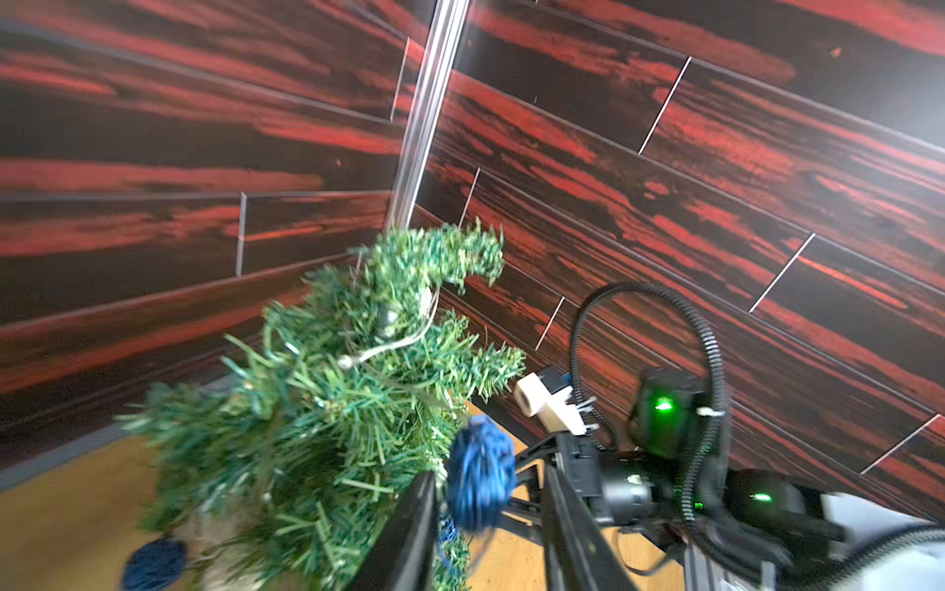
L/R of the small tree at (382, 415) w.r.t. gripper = left
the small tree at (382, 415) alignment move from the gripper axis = 51 mm left, 36 mm down
